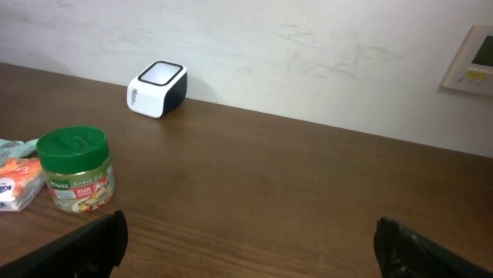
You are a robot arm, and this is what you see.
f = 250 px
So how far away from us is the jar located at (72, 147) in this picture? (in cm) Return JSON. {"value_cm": 26.7}
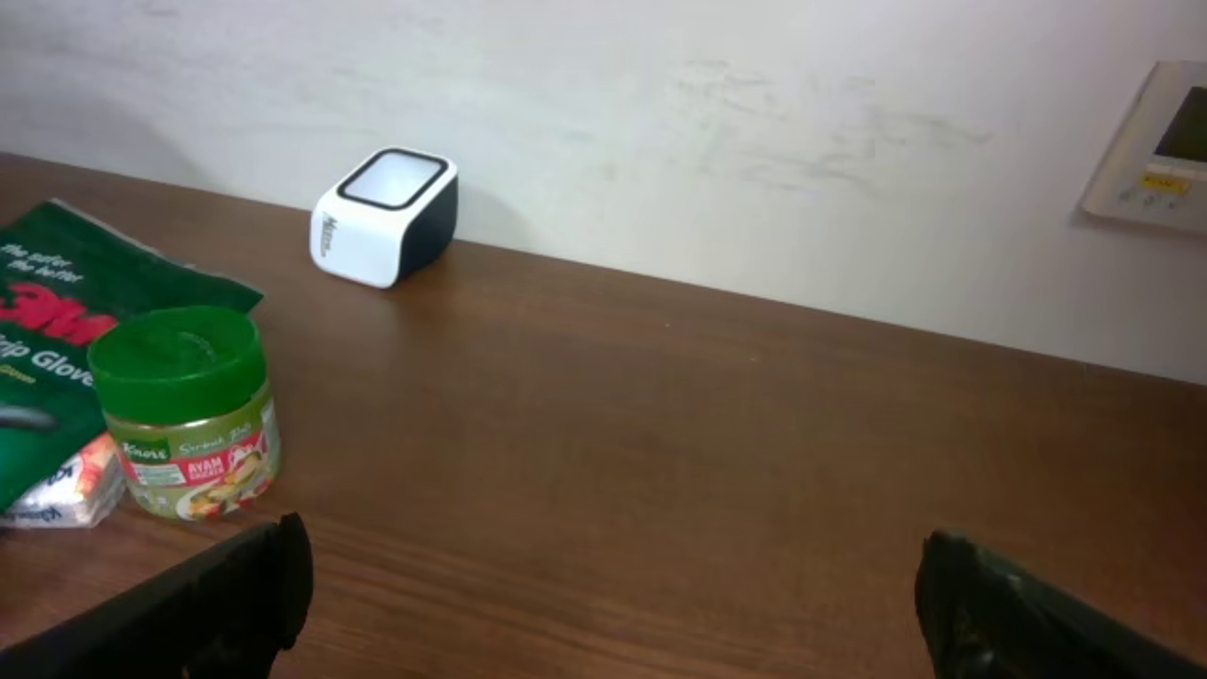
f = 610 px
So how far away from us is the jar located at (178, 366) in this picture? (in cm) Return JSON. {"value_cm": 26.3}
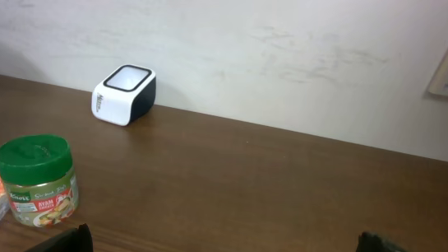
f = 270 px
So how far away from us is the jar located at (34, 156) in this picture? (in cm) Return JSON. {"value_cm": 26.7}
